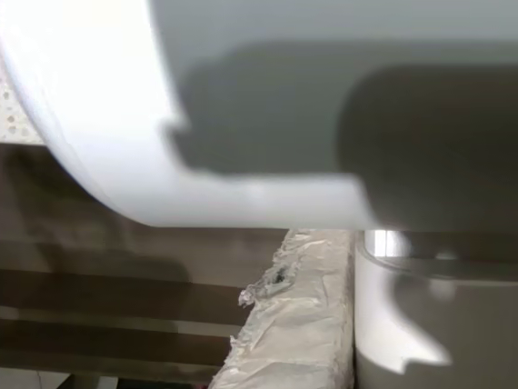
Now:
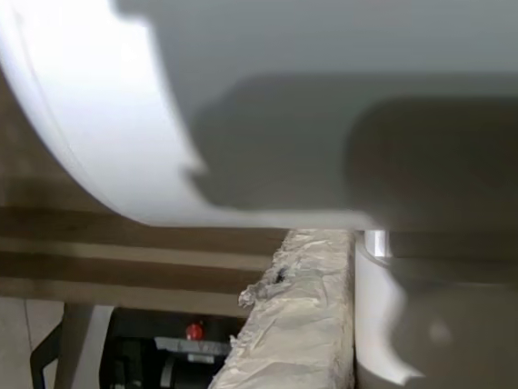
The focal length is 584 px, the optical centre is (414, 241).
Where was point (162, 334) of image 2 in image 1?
[168, 386]
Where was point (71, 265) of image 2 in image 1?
[85, 333]
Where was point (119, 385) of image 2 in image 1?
out of view
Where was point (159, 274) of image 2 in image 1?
[167, 342]
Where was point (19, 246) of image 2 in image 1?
[36, 313]
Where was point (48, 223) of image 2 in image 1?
[63, 288]
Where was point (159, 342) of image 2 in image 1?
out of view
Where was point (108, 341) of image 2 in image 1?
out of view
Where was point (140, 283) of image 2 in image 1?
[149, 352]
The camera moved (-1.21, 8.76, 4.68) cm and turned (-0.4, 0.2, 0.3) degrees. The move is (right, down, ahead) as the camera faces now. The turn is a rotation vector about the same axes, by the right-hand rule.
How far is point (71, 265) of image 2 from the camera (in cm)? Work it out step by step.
Match in image 1: (85, 333)
Lens distortion: small
Without the rotation = (85, 333) rotated by (0.4, -0.2, -0.3) degrees = (83, 331)
Parallax in y = 331 - 265 = 66 px
Pixels from centre = 331 - 241 = 90 px
Depth = (focal length * move down - pixels from centre * move ahead) / parallax = (584 * 8.76 - 90 * 4.68) / 66 = (5115.84 - 421.2) / 66 = 4694.64 / 66 = 71.1 cm
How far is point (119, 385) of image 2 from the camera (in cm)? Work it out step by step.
Match in image 1: out of view, so can't triangulate
Estimated depth: about 95.9 cm
